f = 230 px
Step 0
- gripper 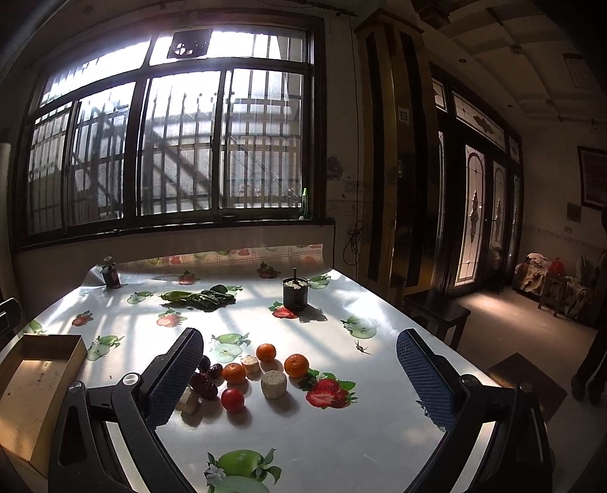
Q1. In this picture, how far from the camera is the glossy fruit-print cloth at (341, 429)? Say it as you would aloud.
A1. twenty-two centimetres

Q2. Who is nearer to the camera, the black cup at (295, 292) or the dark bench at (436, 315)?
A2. the black cup

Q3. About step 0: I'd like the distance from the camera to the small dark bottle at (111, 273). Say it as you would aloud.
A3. fifty-nine centimetres

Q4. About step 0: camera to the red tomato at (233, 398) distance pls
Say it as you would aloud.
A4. twenty-four centimetres

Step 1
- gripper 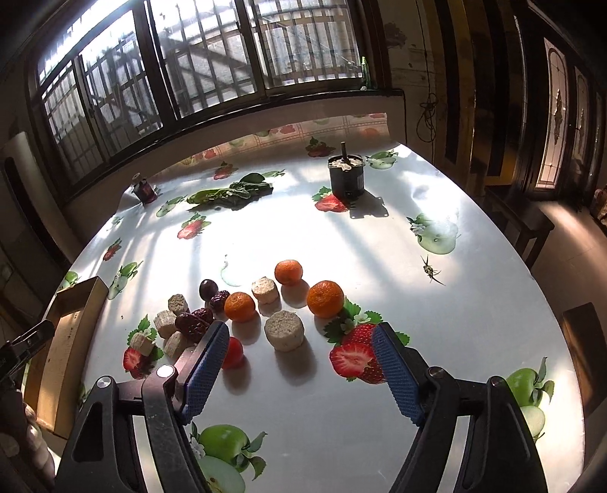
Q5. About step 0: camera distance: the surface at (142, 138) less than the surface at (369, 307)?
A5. no

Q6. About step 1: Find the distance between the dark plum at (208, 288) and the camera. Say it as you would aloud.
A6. twenty-six centimetres

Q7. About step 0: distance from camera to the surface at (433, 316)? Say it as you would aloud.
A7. one hundred eight centimetres

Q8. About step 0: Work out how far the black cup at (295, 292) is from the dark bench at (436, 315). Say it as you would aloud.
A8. ninety-five centimetres

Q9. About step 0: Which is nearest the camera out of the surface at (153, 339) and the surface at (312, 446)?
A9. the surface at (312, 446)

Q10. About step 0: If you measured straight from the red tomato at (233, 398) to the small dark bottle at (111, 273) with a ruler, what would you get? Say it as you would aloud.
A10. sixty-six centimetres

